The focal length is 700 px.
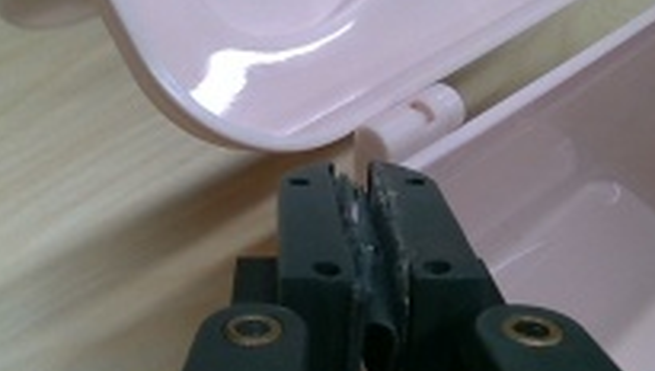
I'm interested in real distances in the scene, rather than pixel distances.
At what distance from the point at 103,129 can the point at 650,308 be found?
222 millimetres

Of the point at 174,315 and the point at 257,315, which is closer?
the point at 257,315

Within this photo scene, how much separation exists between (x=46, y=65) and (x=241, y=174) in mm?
92

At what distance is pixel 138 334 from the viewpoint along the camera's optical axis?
22.1 cm

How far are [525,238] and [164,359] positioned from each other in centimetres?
14.7

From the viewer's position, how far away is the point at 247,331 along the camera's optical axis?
7.5 cm

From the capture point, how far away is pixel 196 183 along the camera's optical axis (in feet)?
0.852

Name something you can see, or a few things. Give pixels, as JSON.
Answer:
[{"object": "hinge", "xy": [410, 116]}]

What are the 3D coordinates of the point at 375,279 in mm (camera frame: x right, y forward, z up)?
(6, 90, -12)

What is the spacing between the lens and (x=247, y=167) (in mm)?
269

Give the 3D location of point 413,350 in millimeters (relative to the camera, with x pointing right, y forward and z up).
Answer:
(10, 81, -19)

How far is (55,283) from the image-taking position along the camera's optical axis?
0.224m

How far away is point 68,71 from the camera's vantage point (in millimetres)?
277

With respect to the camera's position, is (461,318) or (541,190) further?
(541,190)

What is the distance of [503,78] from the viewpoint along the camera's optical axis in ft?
1.063

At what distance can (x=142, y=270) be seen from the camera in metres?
0.234

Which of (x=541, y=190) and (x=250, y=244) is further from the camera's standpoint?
(x=541, y=190)

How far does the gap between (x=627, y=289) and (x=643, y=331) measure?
17 mm
